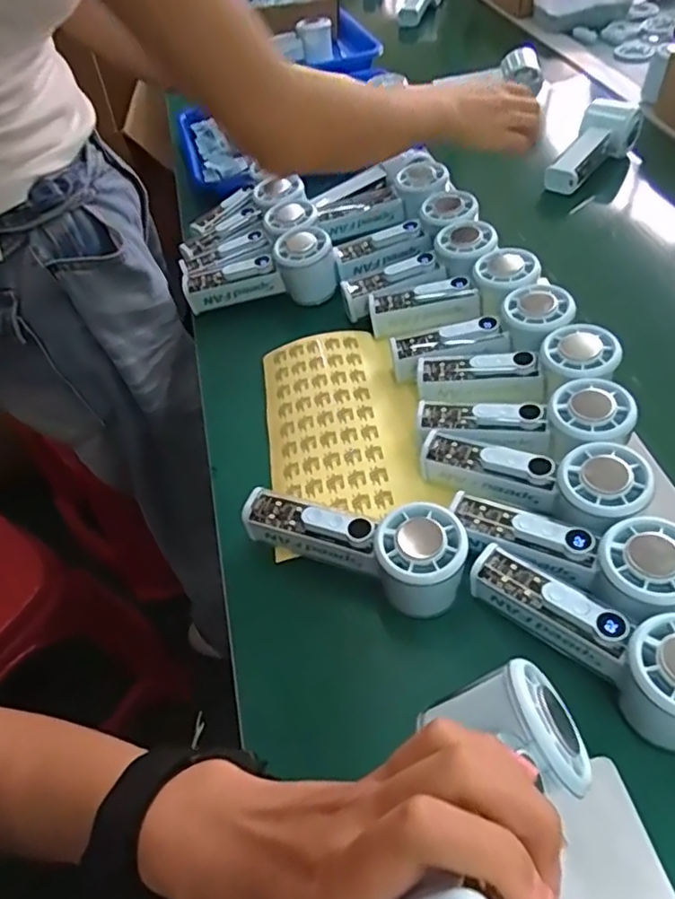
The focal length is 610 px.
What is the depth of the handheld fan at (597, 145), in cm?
73.2
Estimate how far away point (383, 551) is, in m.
0.392
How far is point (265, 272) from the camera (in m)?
0.587
